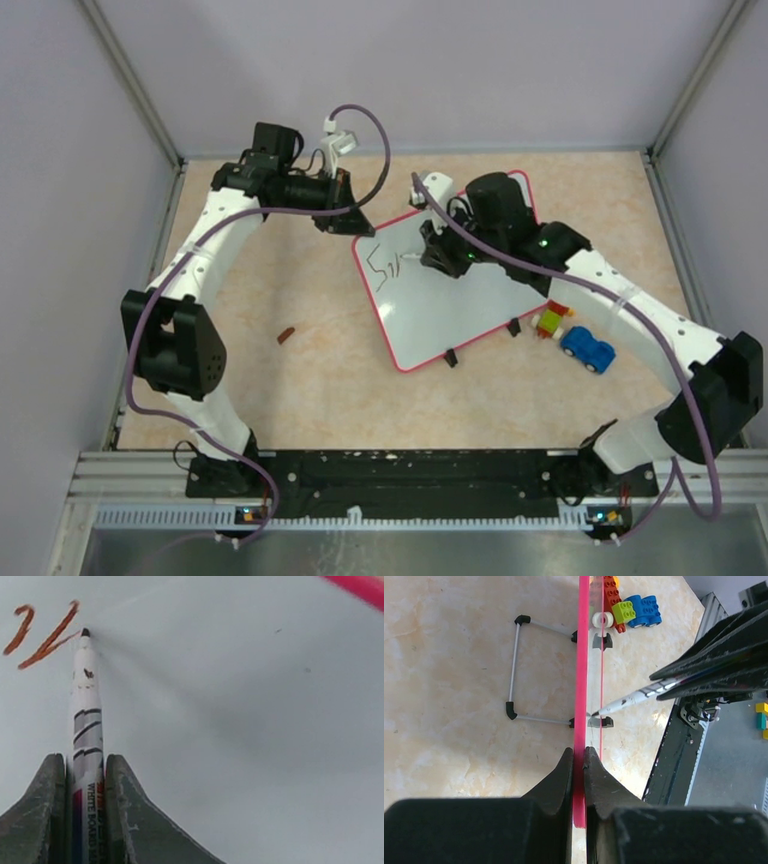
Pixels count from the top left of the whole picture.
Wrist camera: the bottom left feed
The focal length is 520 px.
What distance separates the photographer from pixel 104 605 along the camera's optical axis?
0.17 metres

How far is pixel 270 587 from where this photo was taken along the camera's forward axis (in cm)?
15.4

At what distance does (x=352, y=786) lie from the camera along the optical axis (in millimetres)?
196

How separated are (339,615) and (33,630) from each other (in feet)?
0.34

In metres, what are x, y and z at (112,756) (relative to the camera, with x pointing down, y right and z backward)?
(0.009, -0.021, -0.134)

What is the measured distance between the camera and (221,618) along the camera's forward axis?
165 mm

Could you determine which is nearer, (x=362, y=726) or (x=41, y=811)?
(x=41, y=811)

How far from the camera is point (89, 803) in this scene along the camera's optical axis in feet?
0.38

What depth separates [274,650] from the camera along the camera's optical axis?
16.9cm

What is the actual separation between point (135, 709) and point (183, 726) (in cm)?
1.9

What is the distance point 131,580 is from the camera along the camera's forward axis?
0.536 feet

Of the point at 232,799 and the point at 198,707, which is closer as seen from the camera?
the point at 198,707

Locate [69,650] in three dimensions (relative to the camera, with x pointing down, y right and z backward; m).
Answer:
(-0.026, -0.045, -0.187)

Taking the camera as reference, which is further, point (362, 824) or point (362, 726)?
point (362, 824)

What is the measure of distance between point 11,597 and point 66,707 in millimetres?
50

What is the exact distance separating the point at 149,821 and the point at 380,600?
0.313 ft

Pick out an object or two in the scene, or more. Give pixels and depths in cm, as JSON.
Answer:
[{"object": "white marker", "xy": [87, 708], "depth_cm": 14.6}, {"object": "board", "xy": [316, 714], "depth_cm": 18.0}]

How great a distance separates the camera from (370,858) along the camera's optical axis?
0.710 ft
